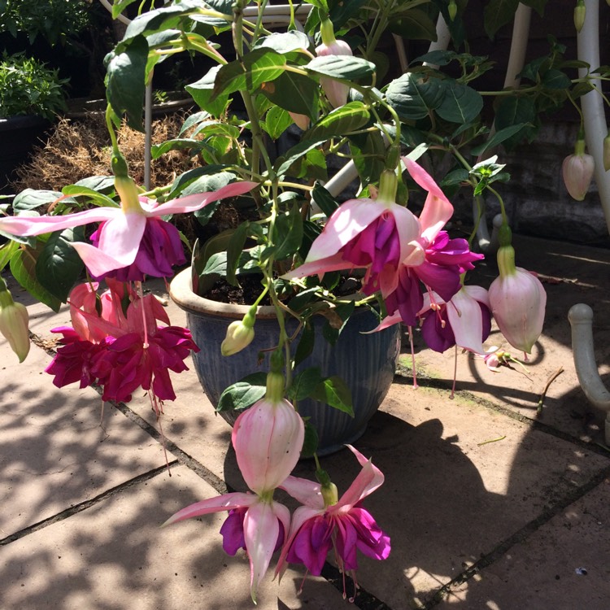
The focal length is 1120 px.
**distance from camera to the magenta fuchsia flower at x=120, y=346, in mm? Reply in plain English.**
It's about 874 millimetres away.

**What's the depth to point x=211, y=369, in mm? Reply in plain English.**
It's about 1241 millimetres away.

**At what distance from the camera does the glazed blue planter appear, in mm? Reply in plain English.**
Roughly 1197 millimetres from the viewpoint.

